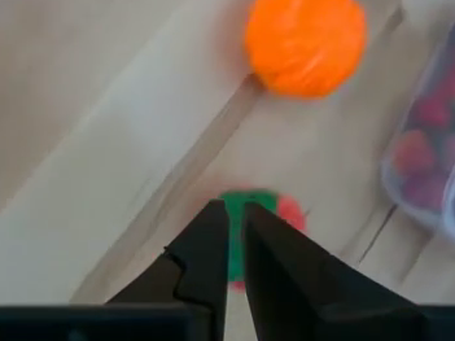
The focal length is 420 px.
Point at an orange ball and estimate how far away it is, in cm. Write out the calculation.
Pixel: (305, 34)
Opposite edges: (252, 71), (356, 1)
Size in the image = sqrt((356 - 252)**2 + (71 - 1)**2) = 125 px
Physical size ~ 5.0 cm
Distance = focal length * physical size / size in the image = 420 * 5.0 / 125 = 16.8 cm
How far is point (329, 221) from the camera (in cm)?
22.9
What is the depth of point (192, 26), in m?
0.177
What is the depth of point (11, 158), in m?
0.153
